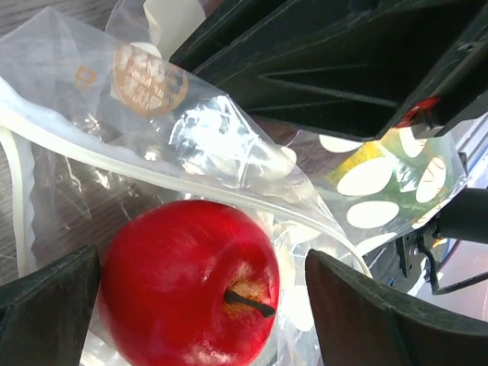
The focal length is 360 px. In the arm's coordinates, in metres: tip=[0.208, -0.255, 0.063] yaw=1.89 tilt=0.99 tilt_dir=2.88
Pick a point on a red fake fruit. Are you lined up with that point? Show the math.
Red fake fruit: at (189, 297)
Spot straight below the gripper: (201, 254)
Gap right in the picture ≈ -0.020 m
Gap up in the picture ≈ -0.009 m
Picture right, in the arm's axes = (cos(yaw), sin(yaw)) = (cos(1.89), sin(1.89)) = (-0.314, 0.949)
Picture up, in the arm's axes = (-sin(yaw), cos(yaw)) = (-0.949, -0.314)
Move = gap right × picture right + gap up × picture up = -0.020 × (-0.314, 0.949) + (-0.009) × (-0.949, -0.314) = (0.015, -0.016) m
Target = tip + move = (0.208, -0.255) + (0.015, -0.016) = (0.223, -0.271) m
Length of the move = √(0.015² + (-0.016)²) = 0.022 m
Lined up (within 0.02 m)? 0.022 ≥ 0.02, so no
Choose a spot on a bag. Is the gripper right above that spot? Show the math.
Bag: at (82, 178)
Spot straight below the gripper: (201, 254)
Gap right in the picture ≈ -0.030 m
Gap up in the picture ≈ 0.030 m
Picture right, in the arm's axes = (cos(yaw), sin(yaw)) = (cos(1.89), sin(1.89)) = (-0.314, 0.949)
Picture up, in the arm's axes = (-sin(yaw), cos(yaw)) = (-0.949, -0.314)
Move = gap right × picture right + gap up × picture up = -0.030 × (-0.314, 0.949) + 0.030 × (-0.949, -0.314) = (-0.019, -0.038) m
Target = tip + move = (0.208, -0.255) + (-0.019, -0.038) = (0.189, -0.293) m
Length of the move = √((-0.019)² + (-0.038)²) = 0.042 m
Lined up (within 0.02 m)? 0.042 ≥ 0.02, so no
